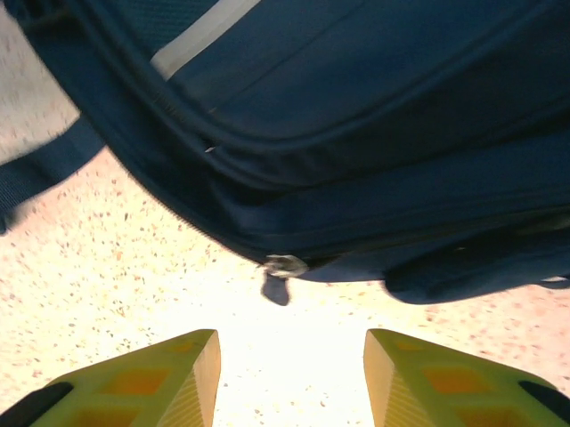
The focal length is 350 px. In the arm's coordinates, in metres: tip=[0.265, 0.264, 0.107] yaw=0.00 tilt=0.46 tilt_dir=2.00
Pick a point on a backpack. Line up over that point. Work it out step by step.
Backpack: pixel (343, 140)
Going straight down, the gripper lands at: (326, 273)
Offset right in the image ≈ 0.012 m
Offset up in the image ≈ 0.059 m
Image right, in the arm's axes = (cos(yaw), sin(yaw)) = (cos(0.00), sin(0.00)) = (1.000, 0.000)
Image up, in the arm's axes = (-sin(yaw), cos(yaw)) = (0.000, 1.000)
Move = offset right × image right + offset up × image up = 0.012 × (1.000, 0.000) + 0.059 × (0.000, 1.000) = (0.012, 0.059) m
Target = tip + move = (0.265, 0.264) + (0.012, 0.059) = (0.277, 0.323) m
Distance to move = √(0.012² + 0.059²) = 0.060 m
Already lined up (within 0.02 m)? 0.060 ≥ 0.02, so no
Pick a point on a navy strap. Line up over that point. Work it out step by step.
Navy strap: pixel (34, 173)
Going straight down, the gripper lands at: (326, 273)
Offset right in the image ≈ -0.170 m
Offset up in the image ≈ 0.056 m
Image right, in the arm's axes = (cos(yaw), sin(yaw)) = (cos(0.00), sin(0.00)) = (1.000, 0.000)
Image up, in the arm's axes = (-sin(yaw), cos(yaw)) = (0.000, 1.000)
Move = offset right × image right + offset up × image up = -0.170 × (1.000, 0.000) + 0.056 × (0.000, 1.000) = (-0.170, 0.056) m
Target = tip + move = (0.265, 0.264) + (-0.170, 0.056) = (0.095, 0.320) m
Distance to move = √((-0.170)² + 0.056²) = 0.179 m
Already lined up (within 0.02 m)? 0.179 ≥ 0.02, so no
